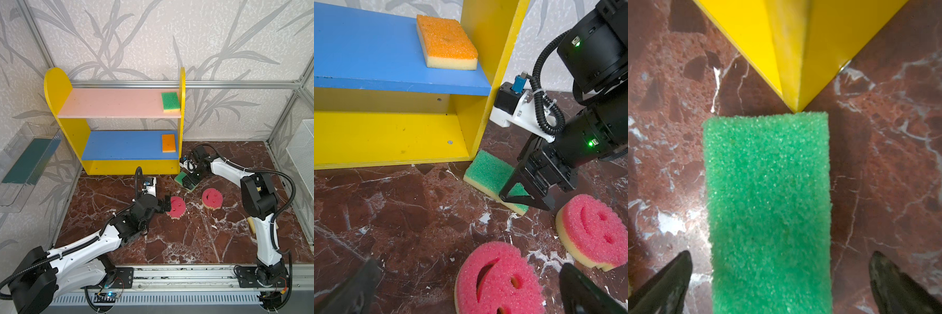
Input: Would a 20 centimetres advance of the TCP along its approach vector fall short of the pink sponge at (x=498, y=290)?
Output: no
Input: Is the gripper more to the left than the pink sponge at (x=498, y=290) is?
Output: yes
